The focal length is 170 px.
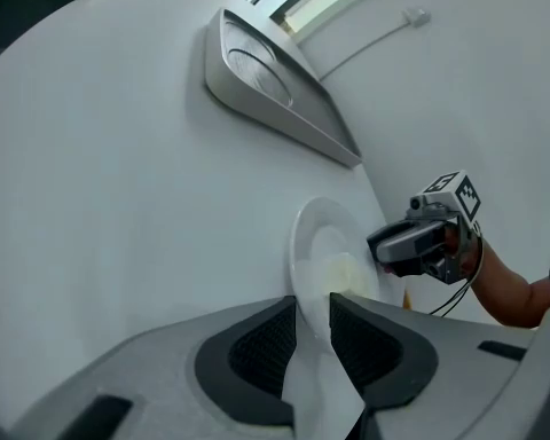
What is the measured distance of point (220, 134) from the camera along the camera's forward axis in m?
0.12

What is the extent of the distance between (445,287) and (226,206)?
703 mm

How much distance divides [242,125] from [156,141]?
7.6 centimetres

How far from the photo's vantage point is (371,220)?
314 mm

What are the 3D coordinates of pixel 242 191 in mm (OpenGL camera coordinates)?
(-23, 19, -121)

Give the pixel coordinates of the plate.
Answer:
[321,244]

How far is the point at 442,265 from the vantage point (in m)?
0.17

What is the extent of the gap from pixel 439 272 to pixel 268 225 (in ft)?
0.83

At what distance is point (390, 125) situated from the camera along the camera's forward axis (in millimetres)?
472

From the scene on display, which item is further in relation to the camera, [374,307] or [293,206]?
[293,206]

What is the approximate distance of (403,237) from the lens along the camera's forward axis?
17.0cm

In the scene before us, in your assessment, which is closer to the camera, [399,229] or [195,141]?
[195,141]

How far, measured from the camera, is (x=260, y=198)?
13.1cm

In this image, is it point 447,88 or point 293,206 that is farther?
point 447,88

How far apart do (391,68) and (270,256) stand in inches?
30.93

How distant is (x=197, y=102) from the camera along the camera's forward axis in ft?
0.38

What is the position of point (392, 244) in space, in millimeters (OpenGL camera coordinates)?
(137, -31, -175)

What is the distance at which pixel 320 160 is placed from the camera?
0.23m
